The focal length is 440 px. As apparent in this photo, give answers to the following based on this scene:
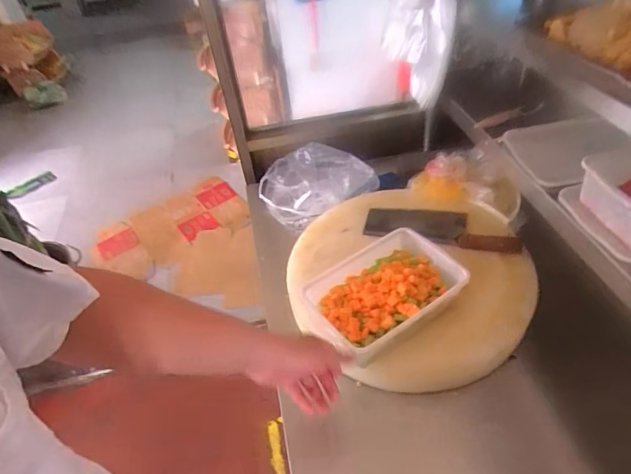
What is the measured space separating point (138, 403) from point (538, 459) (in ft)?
4.341

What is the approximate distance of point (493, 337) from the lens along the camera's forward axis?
2.337ft

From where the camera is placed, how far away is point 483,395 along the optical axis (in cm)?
72.7

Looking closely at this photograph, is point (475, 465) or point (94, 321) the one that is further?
point (475, 465)

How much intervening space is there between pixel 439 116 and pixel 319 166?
357 millimetres

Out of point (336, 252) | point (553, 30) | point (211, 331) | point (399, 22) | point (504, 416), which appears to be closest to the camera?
point (211, 331)

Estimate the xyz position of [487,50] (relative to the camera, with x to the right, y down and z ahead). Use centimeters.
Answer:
(43.9, -47.5, 109.7)

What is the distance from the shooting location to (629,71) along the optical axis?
497 millimetres

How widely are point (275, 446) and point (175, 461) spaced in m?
0.330

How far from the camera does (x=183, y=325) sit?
0.506m

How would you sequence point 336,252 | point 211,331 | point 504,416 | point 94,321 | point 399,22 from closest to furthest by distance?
point 94,321 → point 211,331 → point 504,416 → point 336,252 → point 399,22

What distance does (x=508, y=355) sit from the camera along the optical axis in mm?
753

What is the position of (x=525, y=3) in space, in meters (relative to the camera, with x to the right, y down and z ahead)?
(0.532, -0.590, 1.088)

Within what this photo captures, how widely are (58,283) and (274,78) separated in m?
2.154

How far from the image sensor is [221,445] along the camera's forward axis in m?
1.502

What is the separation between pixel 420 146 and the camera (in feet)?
4.181

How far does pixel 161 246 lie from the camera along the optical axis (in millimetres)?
2390

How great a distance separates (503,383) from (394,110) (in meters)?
0.751

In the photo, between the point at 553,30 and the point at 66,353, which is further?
the point at 553,30

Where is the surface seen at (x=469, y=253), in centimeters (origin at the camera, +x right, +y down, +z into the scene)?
(30.6, 3.4, 85.6)

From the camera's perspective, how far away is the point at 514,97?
1.214 metres

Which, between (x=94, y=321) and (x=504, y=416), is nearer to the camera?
(x=94, y=321)

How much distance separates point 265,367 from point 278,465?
109.4 centimetres
